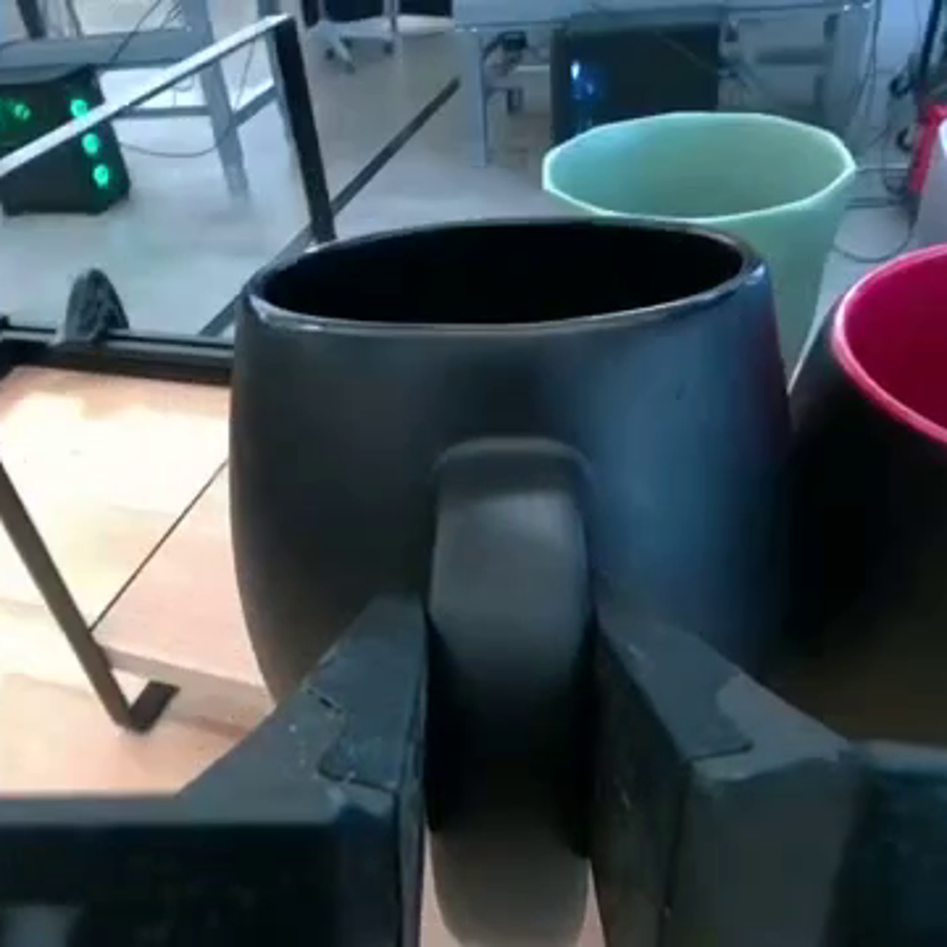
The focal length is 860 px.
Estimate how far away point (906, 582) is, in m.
0.142
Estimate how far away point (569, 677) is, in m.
0.084
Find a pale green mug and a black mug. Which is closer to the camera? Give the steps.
Pale green mug: pixel (737, 172), depth: about 28.3 cm
Black mug: pixel (511, 403), depth: about 11.1 cm
Depths: 11.1 < 28.3
Answer: black mug
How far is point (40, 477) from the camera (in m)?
0.421
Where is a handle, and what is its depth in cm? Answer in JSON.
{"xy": [511, 548], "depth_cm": 9.6}
